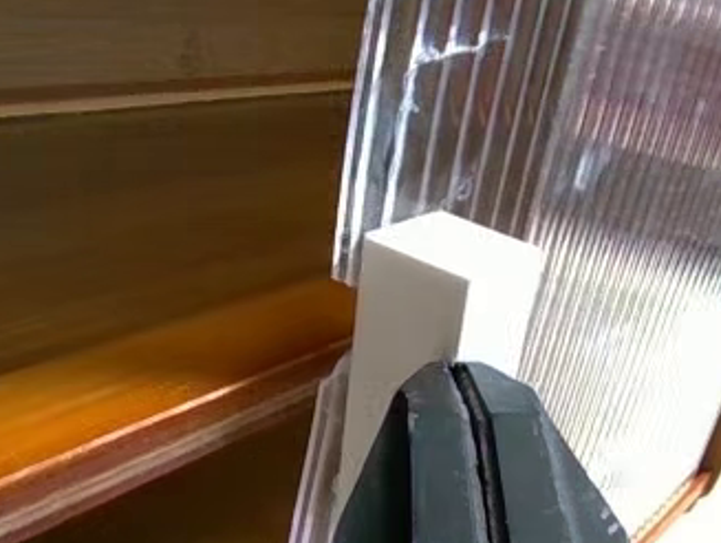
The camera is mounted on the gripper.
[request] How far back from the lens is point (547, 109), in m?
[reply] 0.150 m
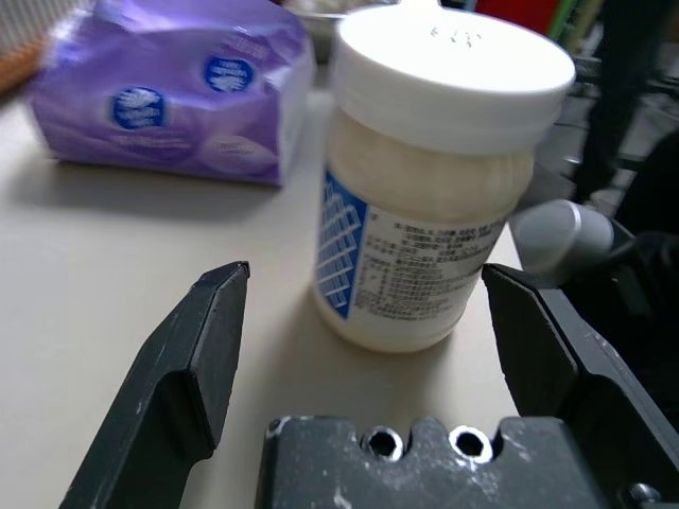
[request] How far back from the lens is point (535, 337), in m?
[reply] 0.083 m
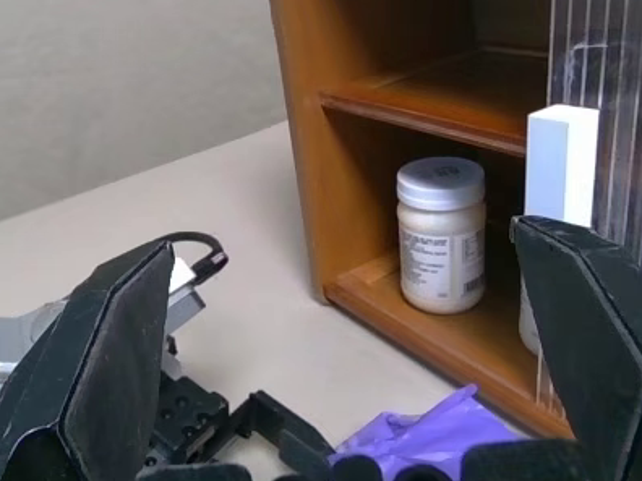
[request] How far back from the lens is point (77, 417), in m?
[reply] 0.069 m
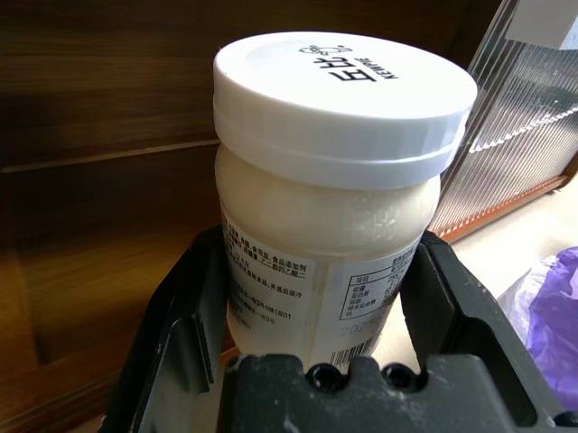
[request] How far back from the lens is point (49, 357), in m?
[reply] 0.161 m
